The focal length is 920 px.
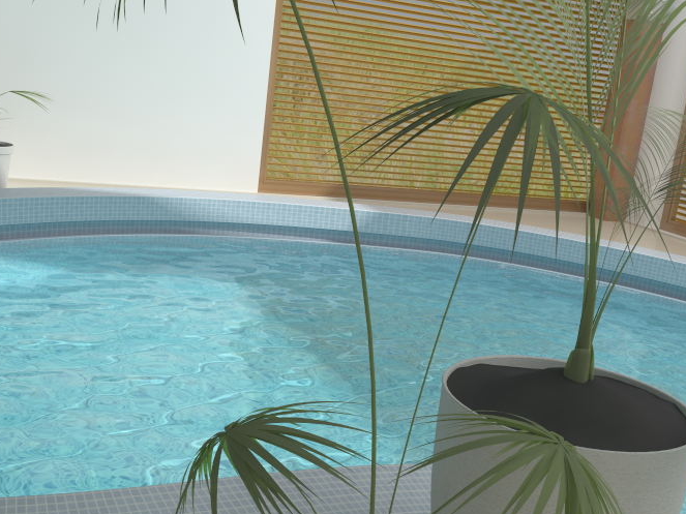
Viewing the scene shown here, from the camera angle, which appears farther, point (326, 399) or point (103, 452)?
point (326, 399)

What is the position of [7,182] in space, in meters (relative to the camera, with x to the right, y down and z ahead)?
(-2.85, -0.63, 7.98)

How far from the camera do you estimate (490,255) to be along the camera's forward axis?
8.64 m

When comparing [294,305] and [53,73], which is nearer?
[294,305]

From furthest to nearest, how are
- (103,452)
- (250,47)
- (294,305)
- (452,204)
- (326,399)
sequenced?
(452,204) > (250,47) > (294,305) > (326,399) > (103,452)

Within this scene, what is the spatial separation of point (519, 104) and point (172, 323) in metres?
4.52

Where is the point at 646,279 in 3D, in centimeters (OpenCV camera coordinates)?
(271, 20, 810)

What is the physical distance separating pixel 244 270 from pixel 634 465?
5225 millimetres

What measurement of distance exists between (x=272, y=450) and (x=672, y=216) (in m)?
7.43

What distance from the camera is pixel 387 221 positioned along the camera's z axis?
8.48 m

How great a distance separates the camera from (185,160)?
340 inches

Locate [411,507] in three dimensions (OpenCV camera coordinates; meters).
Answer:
(0.21, 0.78, 2.83)

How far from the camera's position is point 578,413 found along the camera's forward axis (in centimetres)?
214

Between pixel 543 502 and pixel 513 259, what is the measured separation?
7.31 meters

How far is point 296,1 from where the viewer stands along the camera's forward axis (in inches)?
362

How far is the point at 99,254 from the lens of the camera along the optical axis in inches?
274

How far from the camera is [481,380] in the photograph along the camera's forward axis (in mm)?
2399

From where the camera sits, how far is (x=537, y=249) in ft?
27.6

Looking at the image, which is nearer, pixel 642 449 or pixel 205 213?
pixel 642 449

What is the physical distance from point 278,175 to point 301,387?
41.3 feet

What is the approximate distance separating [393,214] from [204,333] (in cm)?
343

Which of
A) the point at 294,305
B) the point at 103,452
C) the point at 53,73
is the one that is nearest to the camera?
the point at 103,452

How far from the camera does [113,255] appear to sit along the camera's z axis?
6.97 m
